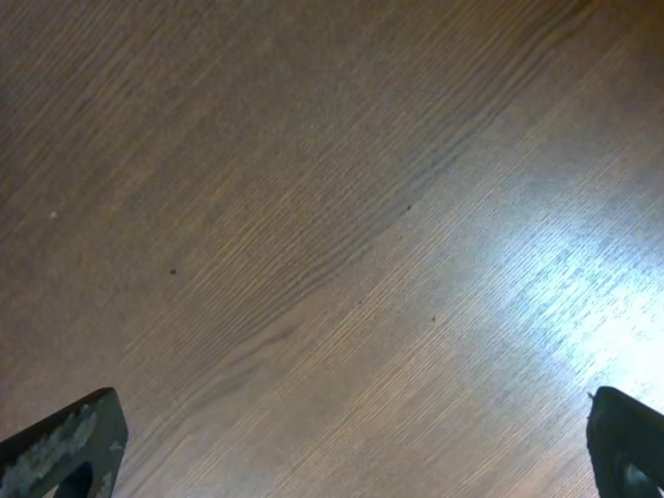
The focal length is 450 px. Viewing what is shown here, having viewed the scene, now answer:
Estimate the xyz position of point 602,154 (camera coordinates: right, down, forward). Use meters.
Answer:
(0.183, -0.064, 0.291)

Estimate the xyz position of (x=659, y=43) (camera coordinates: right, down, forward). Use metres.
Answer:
(0.215, -0.135, 0.279)

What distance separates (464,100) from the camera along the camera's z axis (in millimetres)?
280

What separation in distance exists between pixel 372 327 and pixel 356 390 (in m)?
0.048

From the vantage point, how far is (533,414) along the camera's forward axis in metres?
0.327

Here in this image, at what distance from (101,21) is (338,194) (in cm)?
16.7

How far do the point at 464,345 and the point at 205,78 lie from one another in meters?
0.243

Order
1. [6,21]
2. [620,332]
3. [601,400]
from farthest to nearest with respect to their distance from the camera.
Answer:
1. [620,332]
2. [6,21]
3. [601,400]

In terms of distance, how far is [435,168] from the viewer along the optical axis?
288 mm

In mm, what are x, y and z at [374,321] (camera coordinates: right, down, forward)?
(29, 50, 306)

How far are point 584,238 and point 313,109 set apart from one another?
0.672 feet

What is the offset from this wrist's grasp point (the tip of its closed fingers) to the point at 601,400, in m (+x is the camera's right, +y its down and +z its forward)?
(0.049, -0.004, -0.008)

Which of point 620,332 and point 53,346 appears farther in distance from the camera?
point 620,332

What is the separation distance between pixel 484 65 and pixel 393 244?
12.7 centimetres

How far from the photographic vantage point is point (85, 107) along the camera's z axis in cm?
27.1

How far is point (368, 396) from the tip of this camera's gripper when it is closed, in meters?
0.234

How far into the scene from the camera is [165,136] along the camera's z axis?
27.6 centimetres

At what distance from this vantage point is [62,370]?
30.1 cm

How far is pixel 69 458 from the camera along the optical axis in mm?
80

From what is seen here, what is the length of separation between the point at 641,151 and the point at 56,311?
40.0cm

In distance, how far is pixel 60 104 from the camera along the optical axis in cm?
27.0

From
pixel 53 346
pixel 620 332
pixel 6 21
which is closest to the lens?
pixel 6 21

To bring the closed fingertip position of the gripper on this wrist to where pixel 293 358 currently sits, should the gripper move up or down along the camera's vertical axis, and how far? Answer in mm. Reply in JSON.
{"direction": "down", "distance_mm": 40}

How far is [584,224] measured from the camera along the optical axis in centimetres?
30.0

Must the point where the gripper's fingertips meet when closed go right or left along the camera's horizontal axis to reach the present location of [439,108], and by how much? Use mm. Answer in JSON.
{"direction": "right", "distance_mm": 62}

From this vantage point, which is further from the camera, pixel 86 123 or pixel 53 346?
pixel 53 346

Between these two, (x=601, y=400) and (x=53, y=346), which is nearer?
(x=601, y=400)
